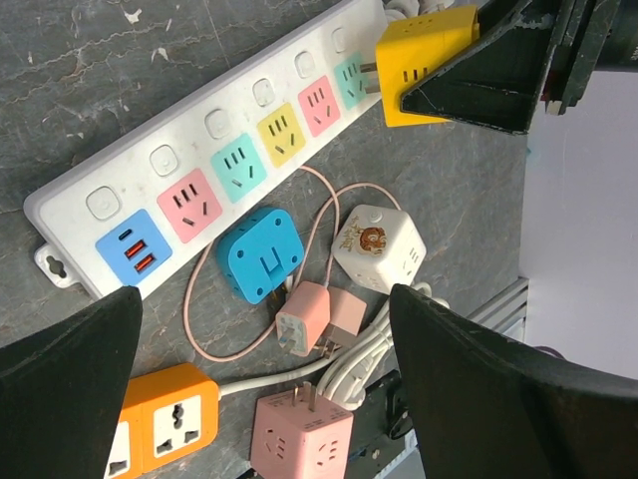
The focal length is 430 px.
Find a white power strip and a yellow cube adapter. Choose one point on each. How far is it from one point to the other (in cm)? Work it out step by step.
White power strip: at (129, 215), depth ~ 23.3 cm
Yellow cube adapter: at (422, 40), depth ~ 26.6 cm
Difference in the image plane ~ 20.4 cm
Depth difference = 26.6 - 23.3 = 3.3 cm
Distance = sqrt(difference in the image plane**2 + depth difference**2) = sqrt(20.4**2 + 3.3**2) = 20.7 cm
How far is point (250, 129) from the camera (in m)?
0.276
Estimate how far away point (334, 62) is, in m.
0.315
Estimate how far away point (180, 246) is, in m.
0.257
